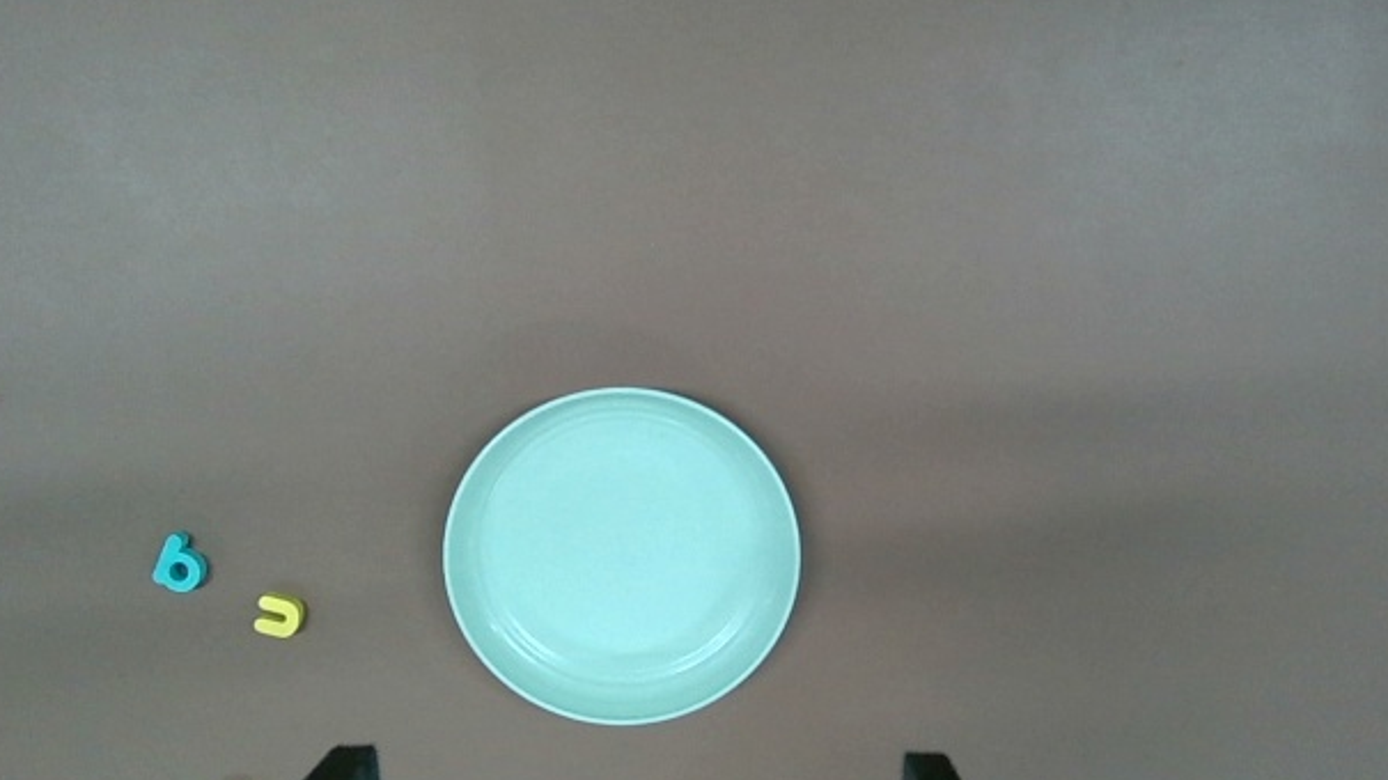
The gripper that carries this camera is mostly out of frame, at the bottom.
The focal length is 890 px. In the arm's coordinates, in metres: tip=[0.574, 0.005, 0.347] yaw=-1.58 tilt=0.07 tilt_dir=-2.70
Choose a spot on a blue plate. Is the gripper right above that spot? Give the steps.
Blue plate: at (622, 537)
Going straight down, the gripper lands at: (662, 443)
Offset right in the picture ≈ -0.024 m
Offset up in the picture ≈ -0.056 m
Picture right, in the arm's axes = (cos(yaw), sin(yaw)) = (cos(-1.58), sin(-1.58)) = (-0.009, -1.000)
Picture up, in the arm's axes = (-sin(yaw), cos(yaw)) = (1.000, -0.009)
Move = offset right × picture right + offset up × picture up = -0.024 × (-0.009, -1.000) + (-0.056) × (1.000, -0.009) = (-0.056, 0.025) m
Goal = tip + move = (0.574, 0.005) + (-0.056, 0.025) = (0.518, 0.030) m
Length of the move = √((-0.056)² + 0.025²) = 0.061 m
Lined up (within 0.02 m)? 0.061 ≥ 0.02, so no
